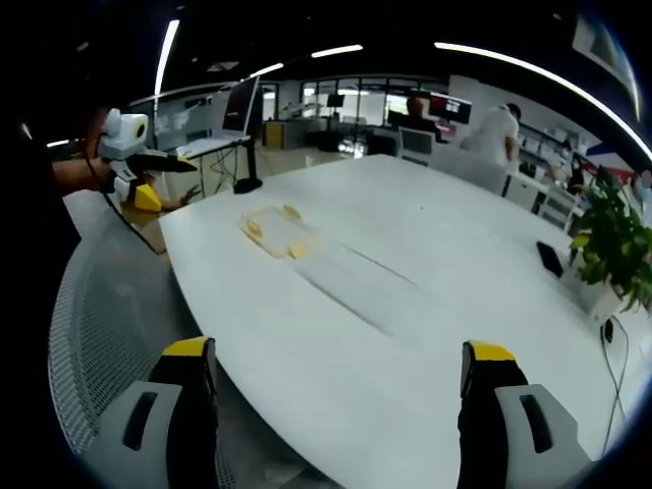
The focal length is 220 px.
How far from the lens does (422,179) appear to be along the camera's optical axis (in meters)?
0.82

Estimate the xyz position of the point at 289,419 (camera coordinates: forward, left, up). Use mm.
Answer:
(163, 45, -172)

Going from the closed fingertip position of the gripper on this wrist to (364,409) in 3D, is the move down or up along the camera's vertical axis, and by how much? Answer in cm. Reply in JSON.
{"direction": "down", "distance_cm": 11.1}

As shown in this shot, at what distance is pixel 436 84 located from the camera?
3806mm

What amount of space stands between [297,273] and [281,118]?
5.69m

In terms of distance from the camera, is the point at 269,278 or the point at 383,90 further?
the point at 383,90

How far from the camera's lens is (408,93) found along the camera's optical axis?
4178 mm

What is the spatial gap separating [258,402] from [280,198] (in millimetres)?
506

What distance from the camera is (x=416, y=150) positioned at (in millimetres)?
2182

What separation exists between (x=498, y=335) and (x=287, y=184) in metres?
0.67

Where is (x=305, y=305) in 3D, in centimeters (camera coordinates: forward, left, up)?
(28.8, 4.0, -7.9)

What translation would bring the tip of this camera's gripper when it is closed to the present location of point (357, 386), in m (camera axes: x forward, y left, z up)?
(0.070, -0.013, -0.095)

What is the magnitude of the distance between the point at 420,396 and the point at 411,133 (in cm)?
253.5

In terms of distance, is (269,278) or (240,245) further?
(240,245)

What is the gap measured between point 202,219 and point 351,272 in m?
0.40

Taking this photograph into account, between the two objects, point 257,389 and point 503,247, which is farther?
point 503,247

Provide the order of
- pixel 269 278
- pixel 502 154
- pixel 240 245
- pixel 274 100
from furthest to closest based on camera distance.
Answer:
pixel 274 100 > pixel 502 154 > pixel 240 245 > pixel 269 278

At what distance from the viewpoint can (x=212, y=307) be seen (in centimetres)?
26.8

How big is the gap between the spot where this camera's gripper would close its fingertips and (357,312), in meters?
0.16

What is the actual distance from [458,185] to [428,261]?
660 millimetres

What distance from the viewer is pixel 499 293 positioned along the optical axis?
0.31 meters

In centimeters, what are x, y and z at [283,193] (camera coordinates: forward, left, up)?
(60.0, 14.7, 15.8)

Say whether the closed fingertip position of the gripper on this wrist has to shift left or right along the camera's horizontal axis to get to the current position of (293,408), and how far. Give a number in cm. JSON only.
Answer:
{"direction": "left", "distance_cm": 5.3}

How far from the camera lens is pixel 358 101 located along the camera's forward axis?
4588 mm

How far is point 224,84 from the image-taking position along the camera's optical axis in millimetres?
4076

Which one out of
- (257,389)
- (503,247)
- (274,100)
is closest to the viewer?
(257,389)

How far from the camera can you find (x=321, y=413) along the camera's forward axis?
0.17 meters
